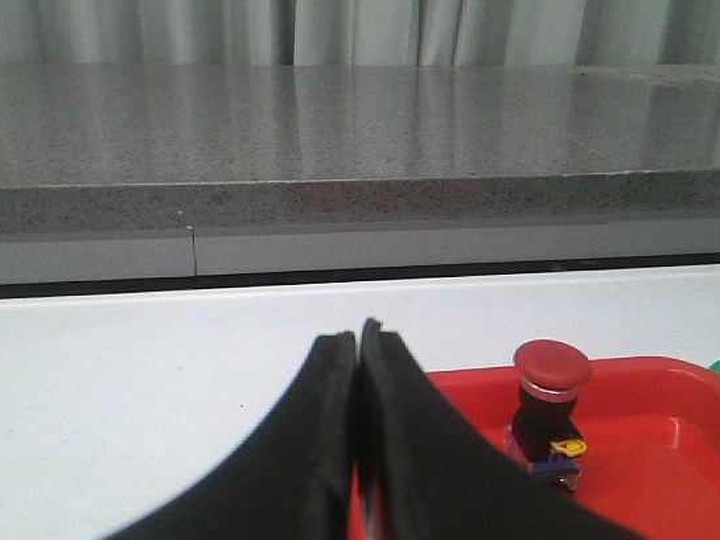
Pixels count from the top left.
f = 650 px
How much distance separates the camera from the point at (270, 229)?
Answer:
~555 millimetres
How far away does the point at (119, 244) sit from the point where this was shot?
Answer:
~550 millimetres
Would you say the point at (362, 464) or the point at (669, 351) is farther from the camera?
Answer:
the point at (669, 351)
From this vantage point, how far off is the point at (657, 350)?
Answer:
~496 millimetres
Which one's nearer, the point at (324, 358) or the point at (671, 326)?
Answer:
the point at (324, 358)
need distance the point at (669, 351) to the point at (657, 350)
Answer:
~8 millimetres
